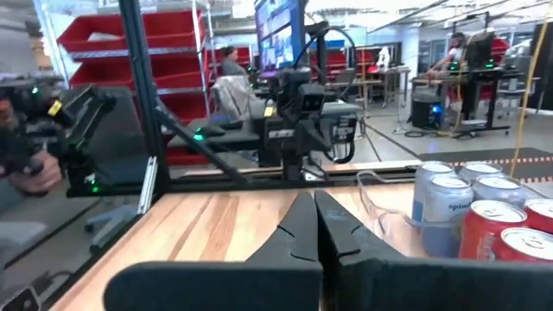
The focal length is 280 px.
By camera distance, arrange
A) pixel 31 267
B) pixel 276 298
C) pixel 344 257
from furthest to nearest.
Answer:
pixel 31 267 > pixel 344 257 > pixel 276 298

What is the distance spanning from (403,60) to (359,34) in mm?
1109

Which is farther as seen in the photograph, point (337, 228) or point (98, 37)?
point (98, 37)

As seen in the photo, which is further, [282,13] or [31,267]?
[282,13]

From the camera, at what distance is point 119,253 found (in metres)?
0.511

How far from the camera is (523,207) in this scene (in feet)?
1.258

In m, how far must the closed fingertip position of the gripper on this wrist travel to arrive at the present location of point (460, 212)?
0.408

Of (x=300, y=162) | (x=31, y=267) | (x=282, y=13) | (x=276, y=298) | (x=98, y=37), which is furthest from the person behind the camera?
(x=98, y=37)

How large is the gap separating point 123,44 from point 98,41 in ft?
0.706

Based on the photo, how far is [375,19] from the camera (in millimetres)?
5678

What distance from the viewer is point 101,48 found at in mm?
2476

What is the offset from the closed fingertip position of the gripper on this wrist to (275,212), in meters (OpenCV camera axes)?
(-0.023, 0.105, 0.522)

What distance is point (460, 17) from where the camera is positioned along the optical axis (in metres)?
5.464

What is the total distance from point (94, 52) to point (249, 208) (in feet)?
8.651

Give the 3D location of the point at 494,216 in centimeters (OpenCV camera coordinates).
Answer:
(26.1, 7.2, 33.8)

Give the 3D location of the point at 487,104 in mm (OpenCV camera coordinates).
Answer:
(3890, -981, 5212)

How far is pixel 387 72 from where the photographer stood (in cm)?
569.2

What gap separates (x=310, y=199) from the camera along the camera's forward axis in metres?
0.097

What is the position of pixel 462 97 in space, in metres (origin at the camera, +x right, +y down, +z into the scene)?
(3.286, -1.083, 5.017)

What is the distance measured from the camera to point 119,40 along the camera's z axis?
2460 mm

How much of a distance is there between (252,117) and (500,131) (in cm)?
533.7

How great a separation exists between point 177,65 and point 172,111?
429mm

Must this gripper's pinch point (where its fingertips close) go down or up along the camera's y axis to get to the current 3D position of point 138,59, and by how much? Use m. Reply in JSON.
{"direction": "up", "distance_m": 0.251}

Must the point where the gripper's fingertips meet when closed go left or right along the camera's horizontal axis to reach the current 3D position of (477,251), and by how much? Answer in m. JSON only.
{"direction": "right", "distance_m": 0.228}

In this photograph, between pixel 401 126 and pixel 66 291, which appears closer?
pixel 66 291

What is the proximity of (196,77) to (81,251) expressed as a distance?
90.10 inches

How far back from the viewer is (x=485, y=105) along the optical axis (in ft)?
16.987
